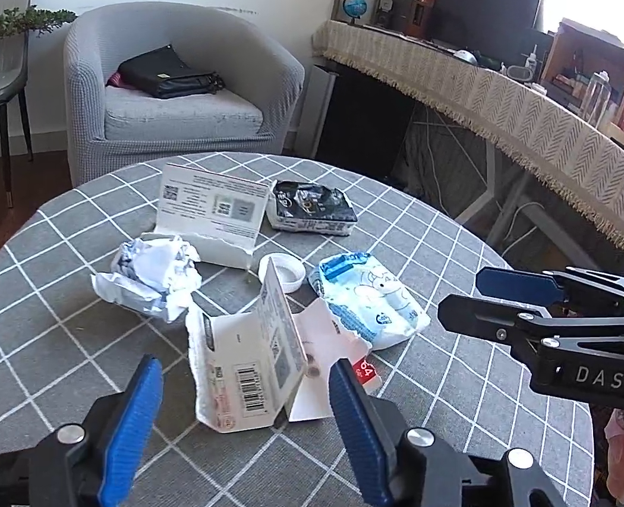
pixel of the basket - Not in view
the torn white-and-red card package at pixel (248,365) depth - 18.9cm
